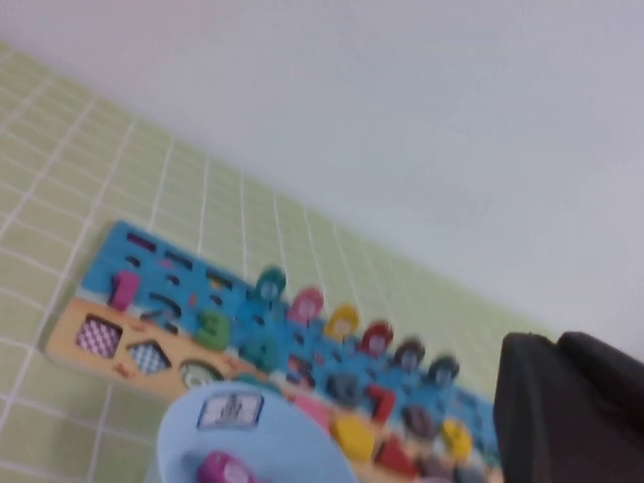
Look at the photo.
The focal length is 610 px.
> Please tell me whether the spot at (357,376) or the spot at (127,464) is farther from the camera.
The more distant is the spot at (357,376).
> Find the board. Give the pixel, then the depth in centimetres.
(100,263), 42.7cm
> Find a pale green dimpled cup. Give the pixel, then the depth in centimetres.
I can't tell, because I don't see any pale green dimpled cup.
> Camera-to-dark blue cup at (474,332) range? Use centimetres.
The camera can't see the dark blue cup from here.
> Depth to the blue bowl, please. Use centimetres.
Somewhere near 33.8cm.
